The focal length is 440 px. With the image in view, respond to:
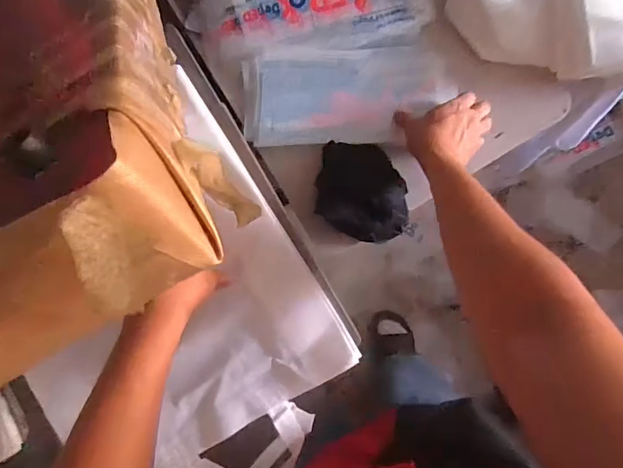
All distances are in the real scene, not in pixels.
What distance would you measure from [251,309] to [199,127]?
8.57 inches

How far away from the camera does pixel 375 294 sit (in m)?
1.332

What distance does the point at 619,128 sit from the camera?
51.05 inches

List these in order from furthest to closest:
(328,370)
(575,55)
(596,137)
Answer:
(596,137) → (575,55) → (328,370)

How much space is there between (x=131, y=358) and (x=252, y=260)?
0.626 feet

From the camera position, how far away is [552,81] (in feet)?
1.902

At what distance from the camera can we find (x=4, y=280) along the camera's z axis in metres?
0.109

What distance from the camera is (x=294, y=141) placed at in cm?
62.4

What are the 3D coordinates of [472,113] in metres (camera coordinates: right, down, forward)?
(0.198, -0.149, 0.545)

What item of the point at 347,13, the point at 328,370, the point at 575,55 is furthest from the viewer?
the point at 347,13

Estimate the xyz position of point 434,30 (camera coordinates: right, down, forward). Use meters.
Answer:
(0.165, -0.274, 0.595)

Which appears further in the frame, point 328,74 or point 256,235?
point 328,74

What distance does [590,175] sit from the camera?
49.45 inches

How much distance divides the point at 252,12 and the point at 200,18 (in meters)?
0.080

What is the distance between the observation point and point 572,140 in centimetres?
72.9

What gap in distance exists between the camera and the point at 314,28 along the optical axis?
614mm

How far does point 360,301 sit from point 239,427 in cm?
87.4

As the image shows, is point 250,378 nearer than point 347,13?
Yes

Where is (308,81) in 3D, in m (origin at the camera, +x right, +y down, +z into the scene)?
(-0.004, -0.214, 0.620)

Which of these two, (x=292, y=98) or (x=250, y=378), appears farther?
(x=292, y=98)

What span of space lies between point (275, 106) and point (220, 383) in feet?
1.228

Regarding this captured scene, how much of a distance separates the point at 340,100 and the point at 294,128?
0.247ft

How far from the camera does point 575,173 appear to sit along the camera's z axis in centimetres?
126.2
